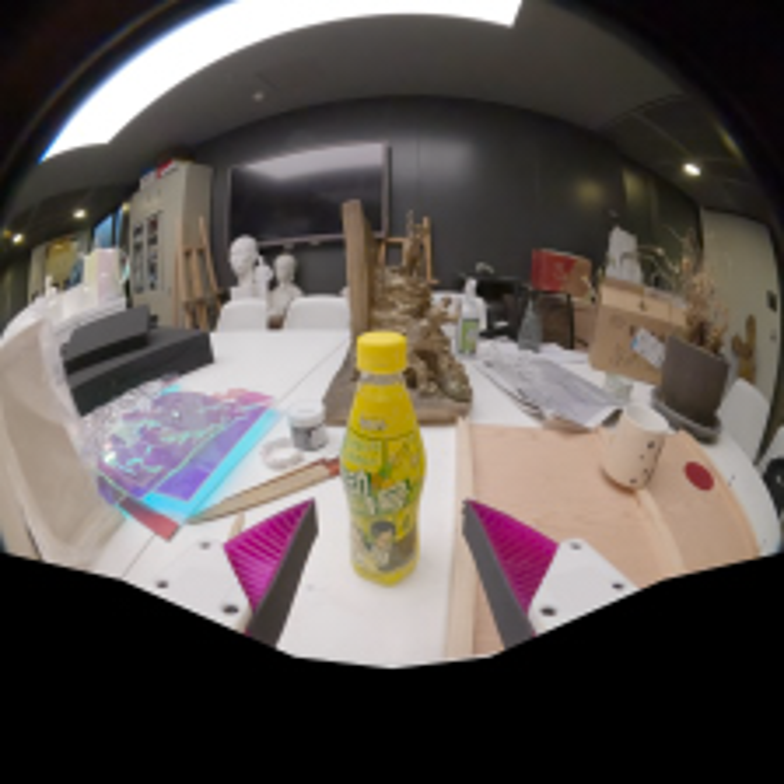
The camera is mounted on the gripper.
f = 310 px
<question>Moving the yellow bottle horizontally to reach the small cup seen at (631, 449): right or left?</question>
<answer>right</answer>
<question>Is the yellow bottle positioned nearer to the camera than the small cup, or farther away from it? Answer with closer or farther.</question>
<answer>closer</answer>
<question>Does the yellow bottle stay within the width that fits between gripper fingers opened to 9 centimeters? Reply YES or NO.</question>
<answer>YES</answer>
